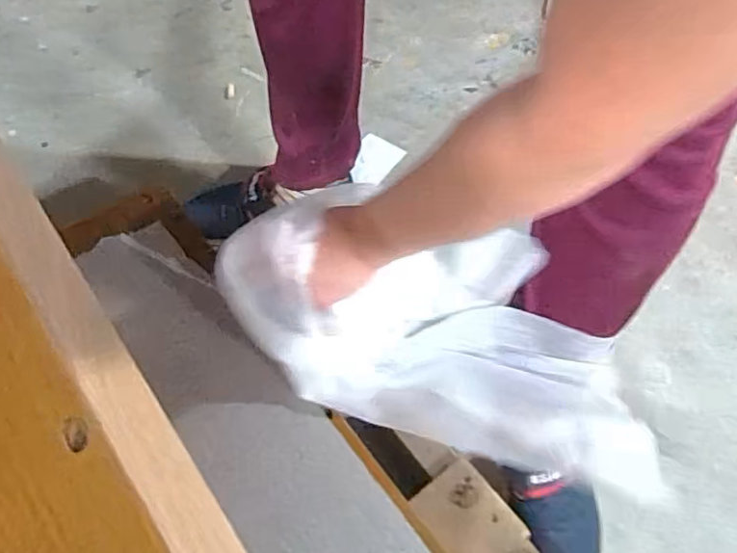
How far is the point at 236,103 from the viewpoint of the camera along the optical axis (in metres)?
0.965

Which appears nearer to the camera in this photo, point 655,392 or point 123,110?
point 655,392

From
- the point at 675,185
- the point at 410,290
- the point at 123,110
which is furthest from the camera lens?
the point at 123,110

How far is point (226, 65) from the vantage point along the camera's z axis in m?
1.023

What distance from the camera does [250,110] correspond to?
958 millimetres

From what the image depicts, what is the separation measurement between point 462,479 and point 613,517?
0.208 metres

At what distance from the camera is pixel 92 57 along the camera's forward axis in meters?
1.043

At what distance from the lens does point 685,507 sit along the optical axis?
0.647 metres

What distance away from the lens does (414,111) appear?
0.984m

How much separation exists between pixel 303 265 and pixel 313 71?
0.270 metres

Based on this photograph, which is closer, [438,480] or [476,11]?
[438,480]

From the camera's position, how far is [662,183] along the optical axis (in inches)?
16.47

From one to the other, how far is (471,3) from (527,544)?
3.334 ft

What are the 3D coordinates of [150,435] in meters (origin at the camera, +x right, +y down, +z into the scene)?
(-0.065, 0.048, 0.174)

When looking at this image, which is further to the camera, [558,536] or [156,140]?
[156,140]

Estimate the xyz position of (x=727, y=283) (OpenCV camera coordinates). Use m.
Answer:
(0.491, 0.010, 0.822)

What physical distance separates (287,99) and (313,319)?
300 millimetres

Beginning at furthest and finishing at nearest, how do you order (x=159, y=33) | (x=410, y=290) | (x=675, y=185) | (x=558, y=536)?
(x=159, y=33) → (x=558, y=536) → (x=410, y=290) → (x=675, y=185)

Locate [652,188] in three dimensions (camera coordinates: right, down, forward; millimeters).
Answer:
(201, -62, 424)

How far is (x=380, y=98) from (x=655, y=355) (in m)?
0.577

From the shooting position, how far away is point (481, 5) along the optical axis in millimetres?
1174

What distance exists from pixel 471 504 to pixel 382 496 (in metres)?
0.093

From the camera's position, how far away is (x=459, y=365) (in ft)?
1.756
